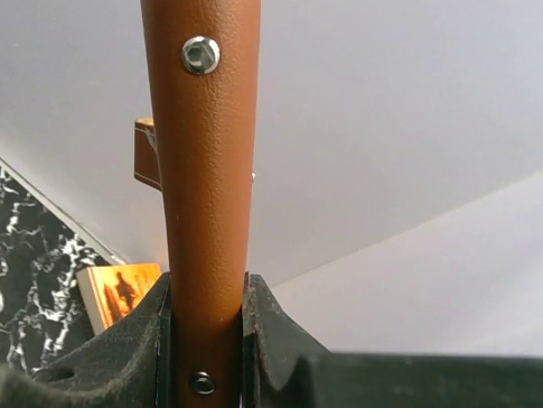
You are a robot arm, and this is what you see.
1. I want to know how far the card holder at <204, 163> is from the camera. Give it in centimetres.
9.6 centimetres
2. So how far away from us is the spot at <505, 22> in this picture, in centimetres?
59.4 centimetres
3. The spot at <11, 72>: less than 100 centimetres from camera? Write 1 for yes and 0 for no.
1
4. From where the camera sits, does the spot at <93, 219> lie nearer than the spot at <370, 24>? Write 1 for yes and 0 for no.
0
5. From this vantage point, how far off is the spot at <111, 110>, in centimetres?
64.1 centimetres
